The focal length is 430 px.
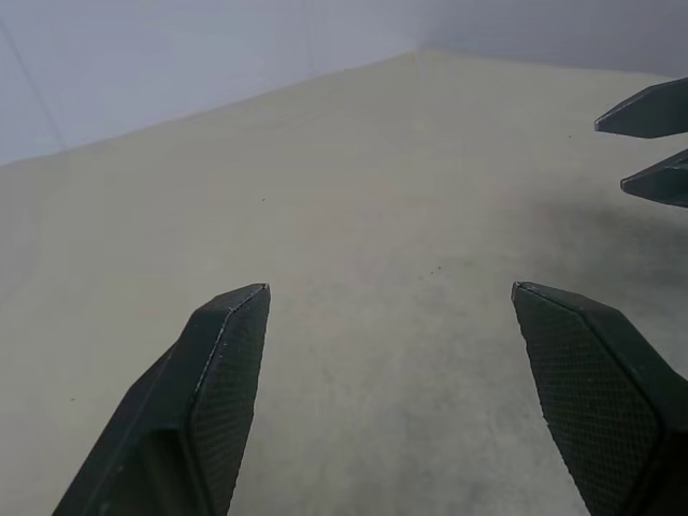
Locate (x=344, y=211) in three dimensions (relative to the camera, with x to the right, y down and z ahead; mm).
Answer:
(0, -35, 310)

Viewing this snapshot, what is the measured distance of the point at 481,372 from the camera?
0.609 ft

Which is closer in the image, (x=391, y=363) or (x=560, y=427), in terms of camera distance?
(x=560, y=427)

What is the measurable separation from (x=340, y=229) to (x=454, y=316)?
4.28 inches

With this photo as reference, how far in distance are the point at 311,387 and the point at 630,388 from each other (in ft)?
0.470

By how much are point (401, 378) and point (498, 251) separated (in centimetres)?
11.0

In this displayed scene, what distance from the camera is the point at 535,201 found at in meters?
0.293

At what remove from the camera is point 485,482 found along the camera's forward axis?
0.489 ft

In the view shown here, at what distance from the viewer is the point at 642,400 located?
0.196ft

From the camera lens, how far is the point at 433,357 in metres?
0.195

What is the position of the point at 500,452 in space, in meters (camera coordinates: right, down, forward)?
(0.058, 0.072, 0.157)

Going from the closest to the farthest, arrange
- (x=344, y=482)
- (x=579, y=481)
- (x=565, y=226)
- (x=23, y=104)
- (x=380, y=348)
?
1. (x=579, y=481)
2. (x=344, y=482)
3. (x=380, y=348)
4. (x=565, y=226)
5. (x=23, y=104)

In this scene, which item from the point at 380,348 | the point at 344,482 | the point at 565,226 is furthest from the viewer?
the point at 565,226

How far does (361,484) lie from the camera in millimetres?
153

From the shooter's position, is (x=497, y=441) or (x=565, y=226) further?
(x=565, y=226)

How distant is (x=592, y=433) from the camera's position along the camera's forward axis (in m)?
0.071

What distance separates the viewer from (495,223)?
0.277m

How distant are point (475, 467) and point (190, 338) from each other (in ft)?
0.420

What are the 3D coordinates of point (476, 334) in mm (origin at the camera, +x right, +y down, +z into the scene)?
(63, 36, 203)

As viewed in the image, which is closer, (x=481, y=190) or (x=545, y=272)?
(x=545, y=272)

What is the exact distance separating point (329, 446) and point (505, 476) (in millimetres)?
66

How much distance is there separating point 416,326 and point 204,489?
159mm

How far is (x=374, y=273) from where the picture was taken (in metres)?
0.248
